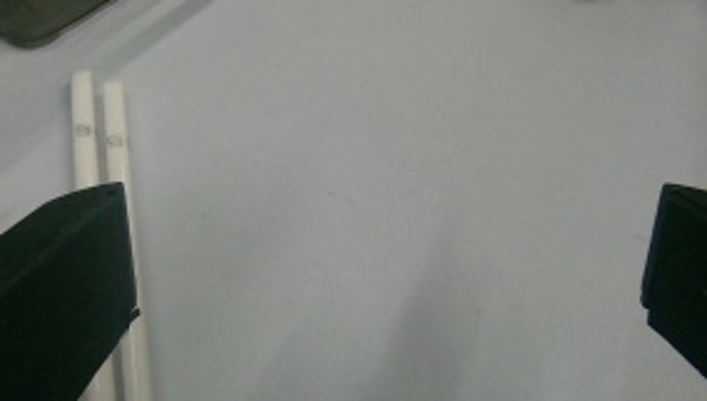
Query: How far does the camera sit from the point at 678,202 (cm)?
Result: About 7.9cm from the camera.
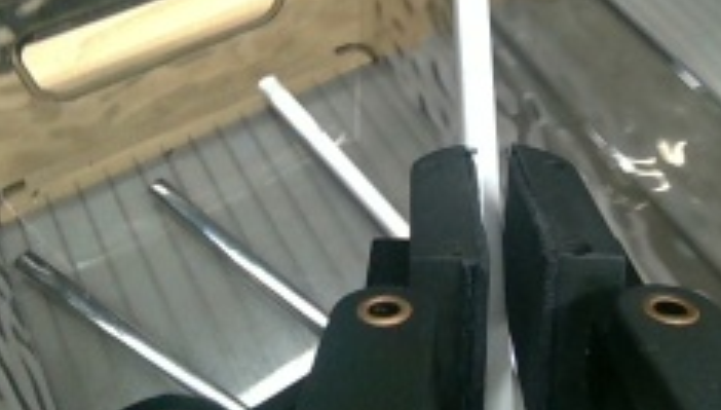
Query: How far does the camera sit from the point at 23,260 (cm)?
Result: About 22.2cm from the camera.
